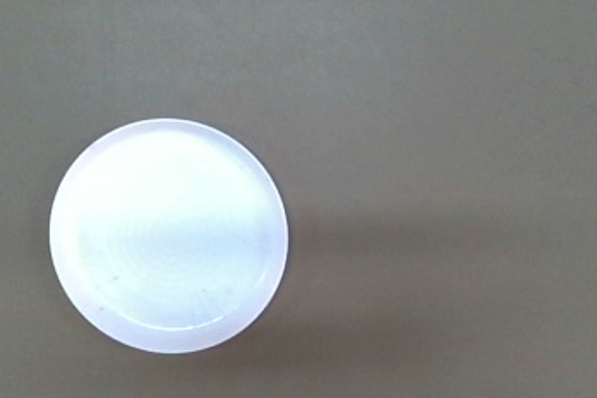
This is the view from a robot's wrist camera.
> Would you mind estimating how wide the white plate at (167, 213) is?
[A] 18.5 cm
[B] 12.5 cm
A
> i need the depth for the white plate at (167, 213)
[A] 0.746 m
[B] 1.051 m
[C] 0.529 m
C
